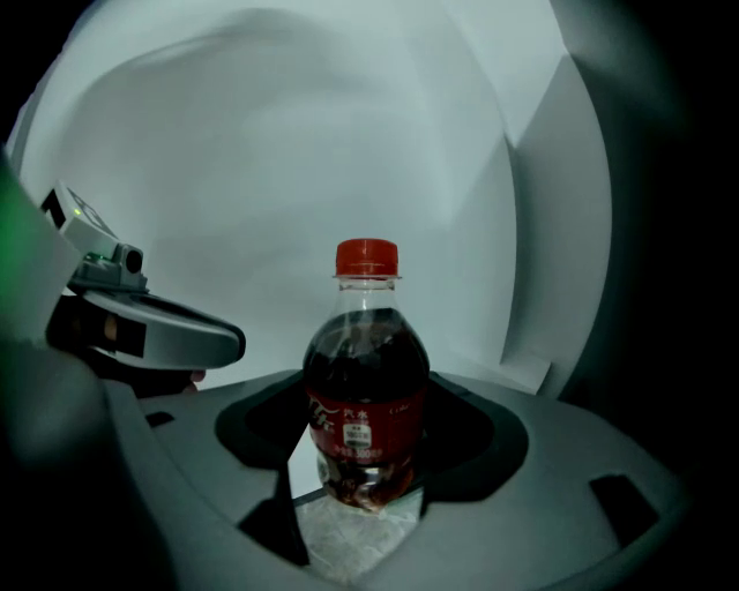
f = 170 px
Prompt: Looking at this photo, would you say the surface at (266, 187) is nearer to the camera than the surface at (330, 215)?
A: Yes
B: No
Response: A

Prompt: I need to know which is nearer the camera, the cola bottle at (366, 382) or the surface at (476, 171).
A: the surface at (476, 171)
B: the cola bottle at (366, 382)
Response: B

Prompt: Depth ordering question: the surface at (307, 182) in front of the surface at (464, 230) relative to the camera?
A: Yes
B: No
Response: A

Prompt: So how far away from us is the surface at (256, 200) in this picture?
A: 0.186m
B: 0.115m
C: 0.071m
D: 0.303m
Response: A

